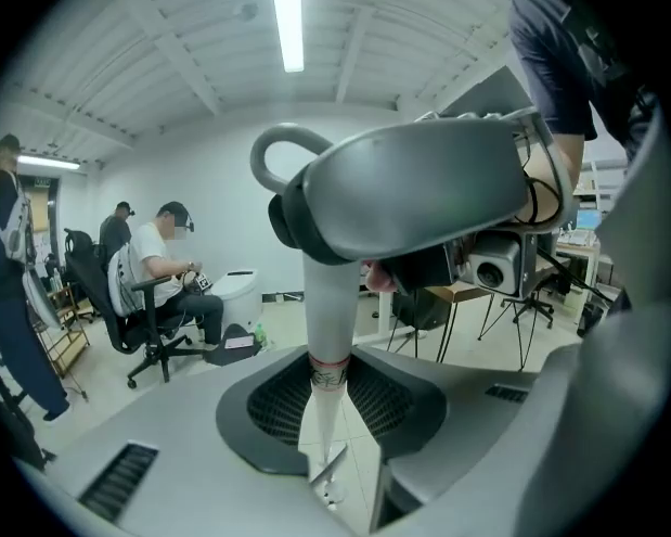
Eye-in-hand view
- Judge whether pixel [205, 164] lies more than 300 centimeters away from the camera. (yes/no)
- No
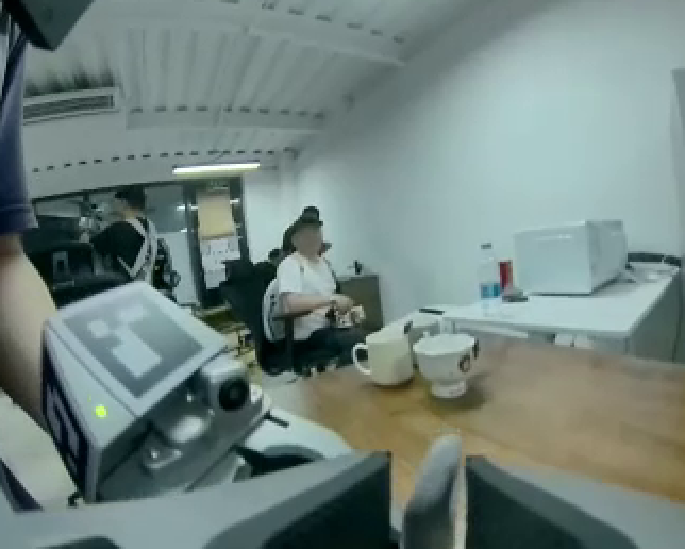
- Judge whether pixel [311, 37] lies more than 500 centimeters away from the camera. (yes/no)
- No
